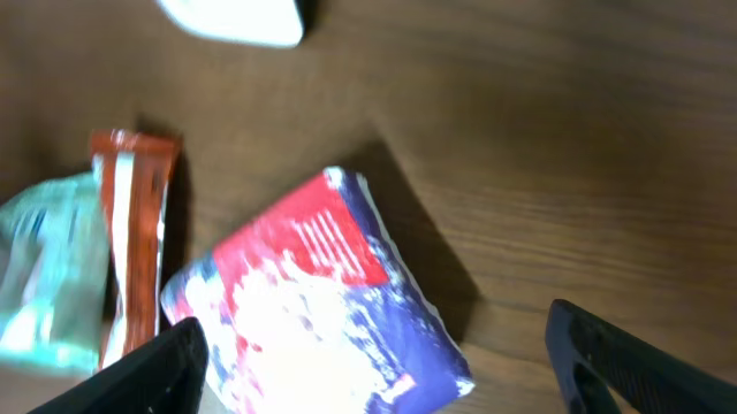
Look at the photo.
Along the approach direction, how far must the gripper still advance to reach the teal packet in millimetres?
116
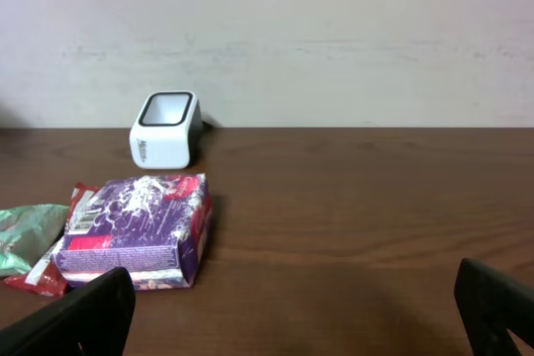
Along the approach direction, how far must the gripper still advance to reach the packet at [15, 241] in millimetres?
173
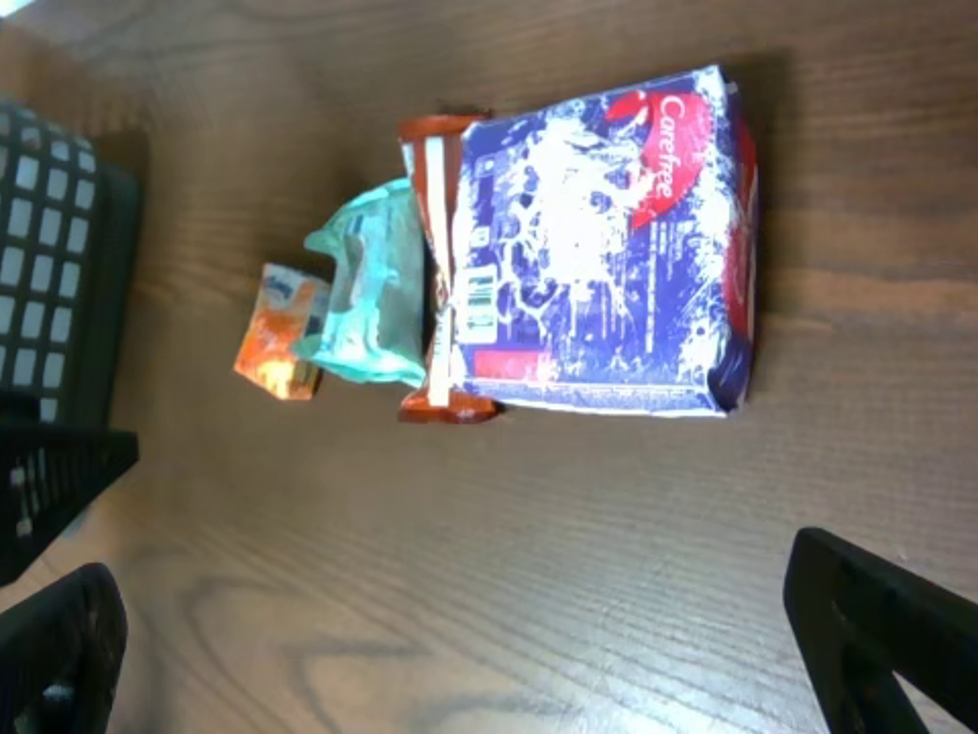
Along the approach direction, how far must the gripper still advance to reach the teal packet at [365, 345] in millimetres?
240
